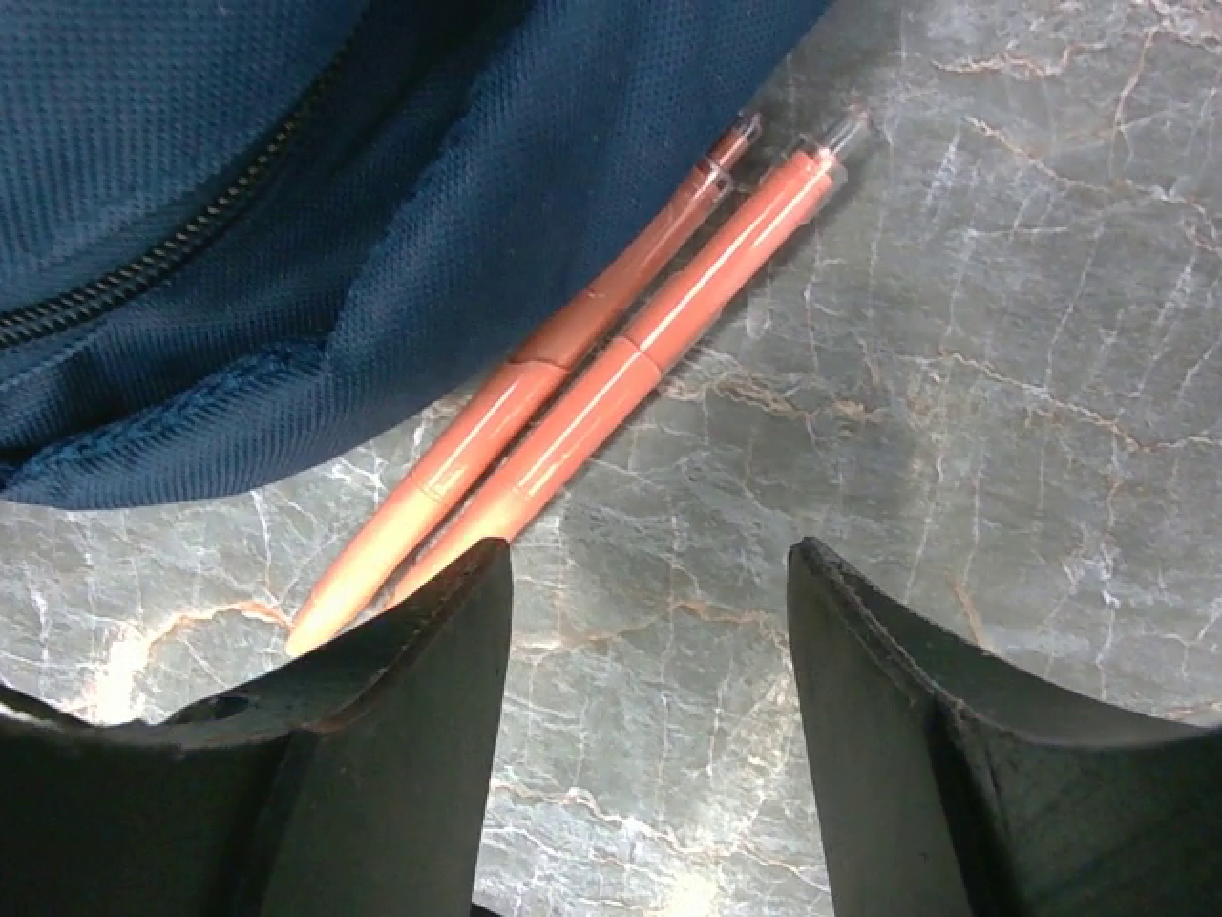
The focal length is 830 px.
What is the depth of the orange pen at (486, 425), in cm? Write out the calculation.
Physical size ≈ 15.2 cm
Edges: (289, 652), (757, 115)
Apparent size = √((757 - 289)² + (652 - 115)²) = 712 px
Distance from the camera = focal length · physical size / apparent size = 830 · 15.2 / 712 = 17.7 cm
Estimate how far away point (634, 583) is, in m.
0.174
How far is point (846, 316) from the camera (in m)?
0.158
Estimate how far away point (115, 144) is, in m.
0.077
